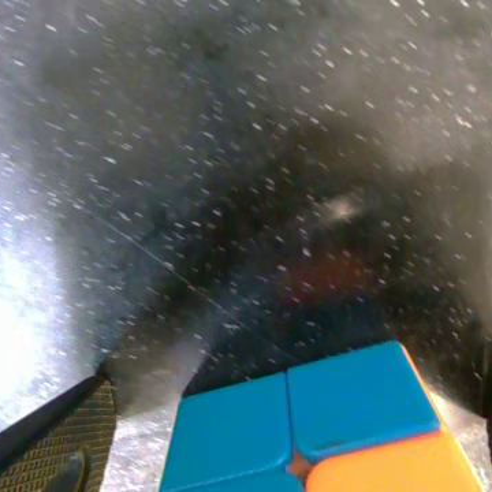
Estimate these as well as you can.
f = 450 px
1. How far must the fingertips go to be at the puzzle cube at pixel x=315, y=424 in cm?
1.9 centimetres
